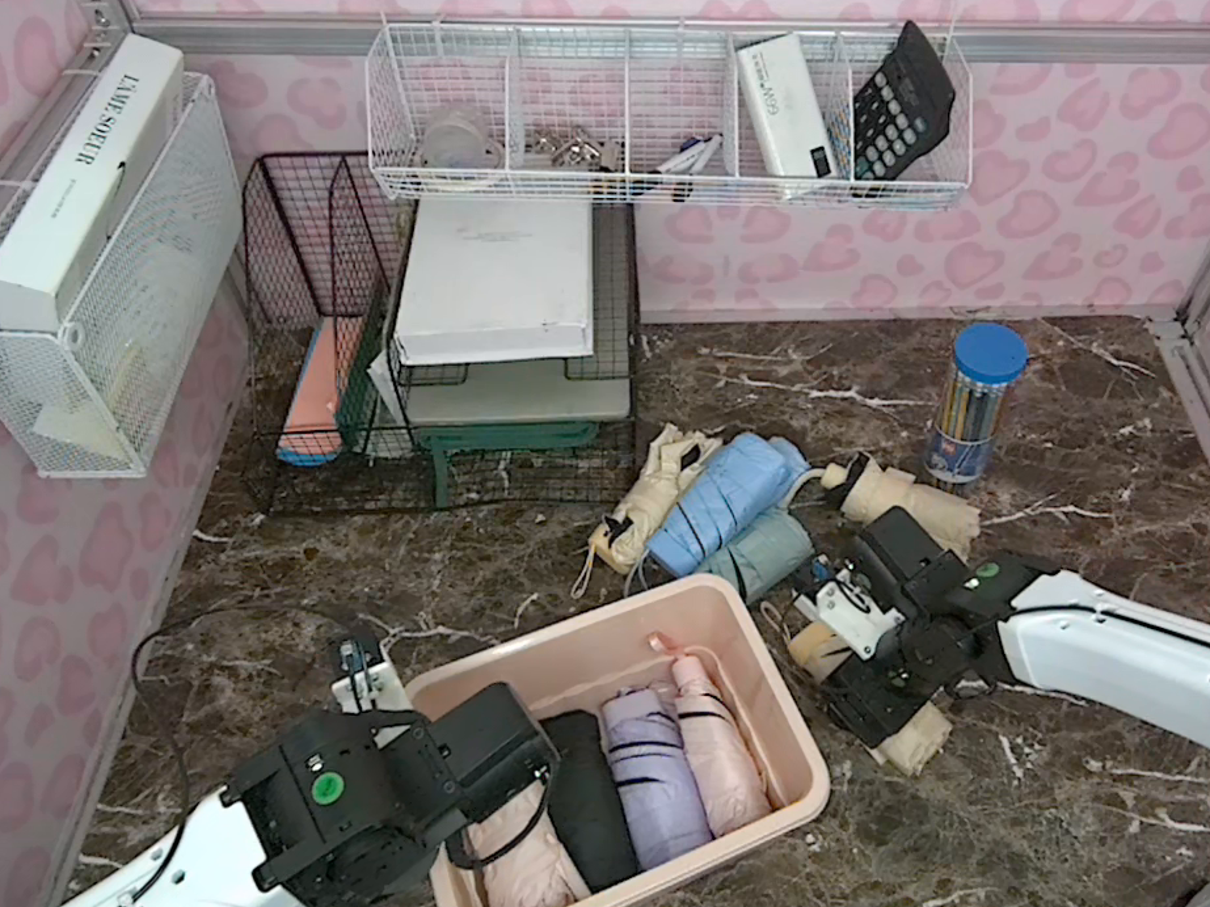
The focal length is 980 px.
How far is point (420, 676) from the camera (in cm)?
78.1
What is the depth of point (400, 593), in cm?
99.3
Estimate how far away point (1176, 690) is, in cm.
52.2
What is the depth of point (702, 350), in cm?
120.3
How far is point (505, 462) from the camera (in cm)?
109.9
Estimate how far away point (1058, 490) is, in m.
1.07
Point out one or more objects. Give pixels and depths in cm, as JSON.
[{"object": "black folded umbrella", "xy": [593, 817], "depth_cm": 81.4}, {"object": "blue folded umbrella", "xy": [746, 476], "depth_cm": 99.2}, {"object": "pink plastic storage box", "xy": [712, 619], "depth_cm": 83.9}, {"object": "purple folded umbrella", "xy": [665, 814], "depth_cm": 81.5}, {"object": "green document tray", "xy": [564, 403], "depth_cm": 94.2}, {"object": "mint green folded umbrella", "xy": [768, 553], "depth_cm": 97.0}]
